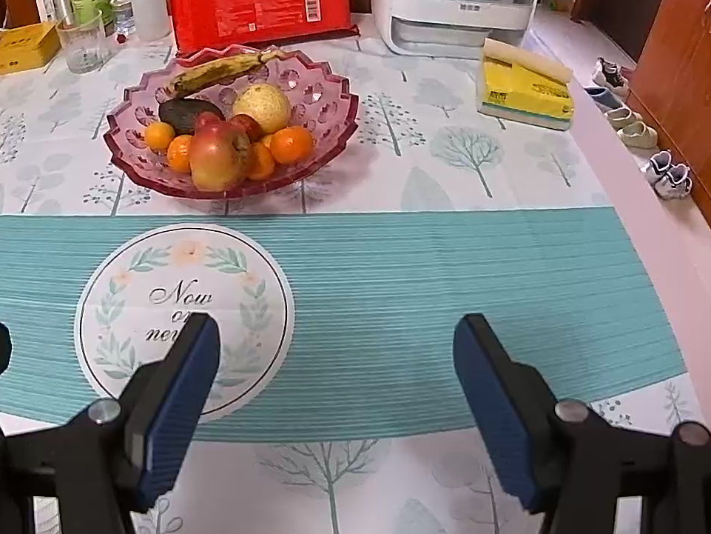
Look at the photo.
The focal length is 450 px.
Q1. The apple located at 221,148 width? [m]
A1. 0.059 m

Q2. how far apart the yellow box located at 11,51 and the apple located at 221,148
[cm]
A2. 57.2 cm

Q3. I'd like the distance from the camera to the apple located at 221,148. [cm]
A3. 39.9 cm

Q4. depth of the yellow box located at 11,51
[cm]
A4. 62.4 cm

